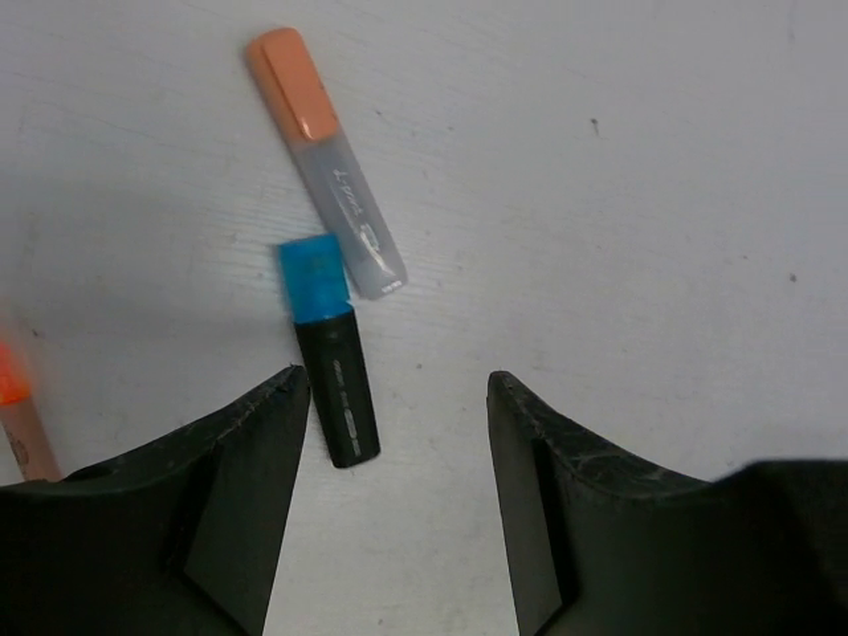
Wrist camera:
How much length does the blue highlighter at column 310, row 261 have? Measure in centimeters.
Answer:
10.4 cm, roughly.
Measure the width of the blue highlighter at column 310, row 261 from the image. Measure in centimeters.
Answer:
Something like 2.5 cm.
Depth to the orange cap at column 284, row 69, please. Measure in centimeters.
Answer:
Estimated at 20.8 cm.
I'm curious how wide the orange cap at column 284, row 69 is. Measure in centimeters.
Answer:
Looks like 2.4 cm.
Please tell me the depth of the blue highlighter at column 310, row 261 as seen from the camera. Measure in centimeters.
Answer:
Somewhere near 21.8 cm.
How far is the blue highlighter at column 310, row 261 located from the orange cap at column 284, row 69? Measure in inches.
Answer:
~3.1 in
